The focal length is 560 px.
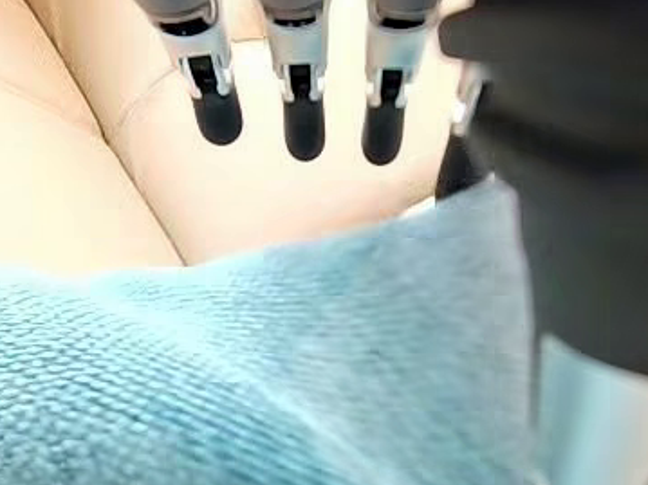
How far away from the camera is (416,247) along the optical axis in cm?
11.6

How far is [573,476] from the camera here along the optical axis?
0.06m

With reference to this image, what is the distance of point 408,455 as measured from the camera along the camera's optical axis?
0.308 ft

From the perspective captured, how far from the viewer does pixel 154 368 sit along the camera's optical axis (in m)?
0.10

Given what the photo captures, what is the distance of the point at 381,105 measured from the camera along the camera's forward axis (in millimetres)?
167

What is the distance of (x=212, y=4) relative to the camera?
11.5 centimetres

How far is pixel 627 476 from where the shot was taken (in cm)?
5.9

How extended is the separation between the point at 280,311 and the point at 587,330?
0.07 meters

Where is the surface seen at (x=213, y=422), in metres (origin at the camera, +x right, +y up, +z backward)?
(-0.017, -0.028, -0.091)

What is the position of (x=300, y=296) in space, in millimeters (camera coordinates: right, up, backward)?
(-4, -11, -114)

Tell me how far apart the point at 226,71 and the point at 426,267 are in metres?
0.08

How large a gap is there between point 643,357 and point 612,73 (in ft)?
0.09

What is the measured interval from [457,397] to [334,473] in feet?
0.09

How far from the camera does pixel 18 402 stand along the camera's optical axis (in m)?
0.09

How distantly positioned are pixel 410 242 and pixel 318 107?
0.284ft

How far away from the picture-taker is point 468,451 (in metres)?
0.09

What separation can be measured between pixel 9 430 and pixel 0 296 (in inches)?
0.94

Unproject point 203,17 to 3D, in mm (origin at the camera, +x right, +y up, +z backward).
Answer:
(-24, 46, -119)
